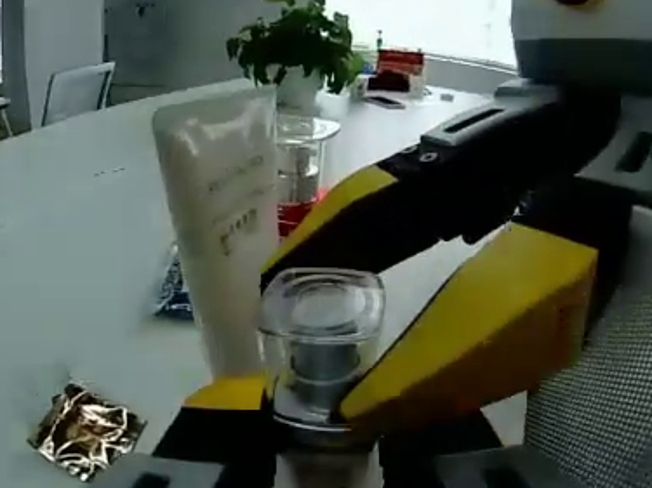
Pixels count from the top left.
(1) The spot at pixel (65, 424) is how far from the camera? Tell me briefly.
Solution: From where the picture was taken, the spot at pixel (65, 424) is about 169 millimeters away.
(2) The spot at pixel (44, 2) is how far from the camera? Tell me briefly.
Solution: From where the picture was taken, the spot at pixel (44, 2) is about 1544 millimeters away.
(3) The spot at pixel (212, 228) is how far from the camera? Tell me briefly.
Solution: From where the picture was taken, the spot at pixel (212, 228) is about 113 millimeters away.
